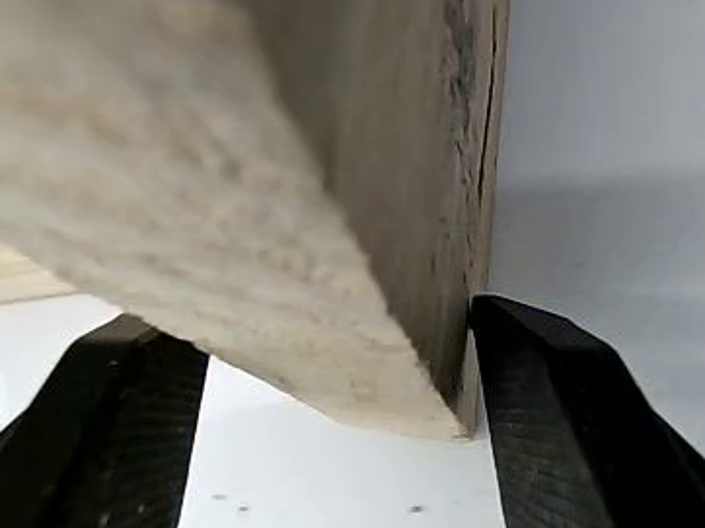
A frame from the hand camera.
Guess how far pixel column 74, row 347 is from the lens. Measure in mm.
Answer:
Approx. 73 mm
between pixel column 143, row 314 and pixel column 127, row 176 which is further from camera
Answer:
Pixel column 143, row 314
Is pixel column 571, row 435 further back in the scene than pixel column 221, row 100?
Answer:
Yes
Compute the depth of pixel column 285, row 312 in camera coordinates. Measure in mm.
Answer:
Approx. 60 mm
Camera distance of pixel column 322, row 359? Measure in mm.
Answer:
Approx. 74 mm
What's the length of the vector from pixel column 127, row 176 to pixel column 285, row 312? Measure in mm.
Answer:
Approx. 23 mm
